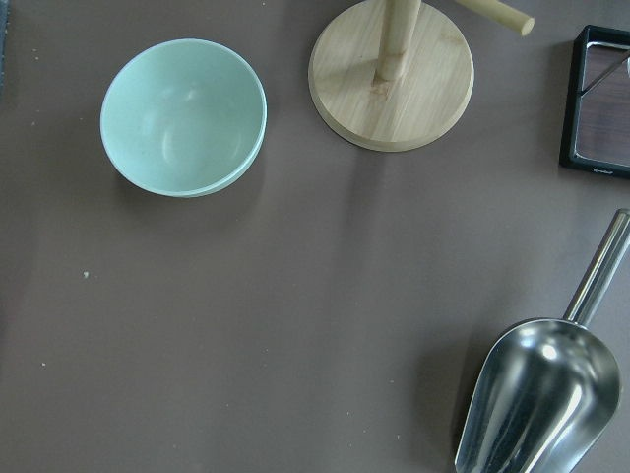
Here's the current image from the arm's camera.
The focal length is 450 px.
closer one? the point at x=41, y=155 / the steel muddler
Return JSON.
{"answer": null}

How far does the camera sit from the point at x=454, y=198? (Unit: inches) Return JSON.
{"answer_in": 15.7}

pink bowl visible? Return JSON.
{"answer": false}

